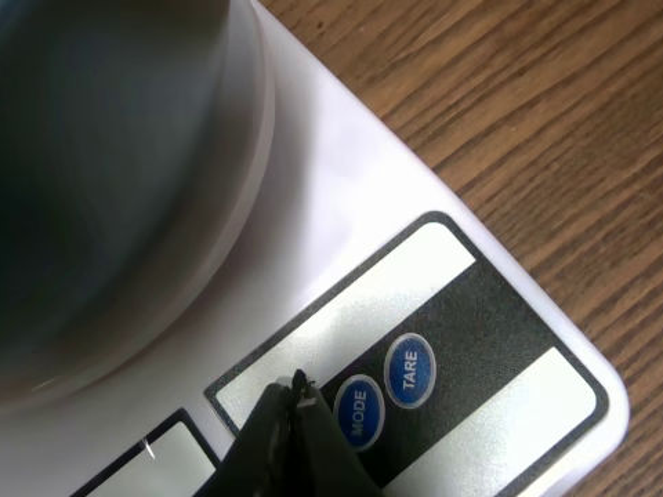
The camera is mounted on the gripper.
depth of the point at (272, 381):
0.10 m
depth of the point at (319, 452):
0.07 m
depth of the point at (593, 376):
0.10 m
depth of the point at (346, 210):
0.11 m
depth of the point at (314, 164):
0.11 m
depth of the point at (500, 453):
0.09 m
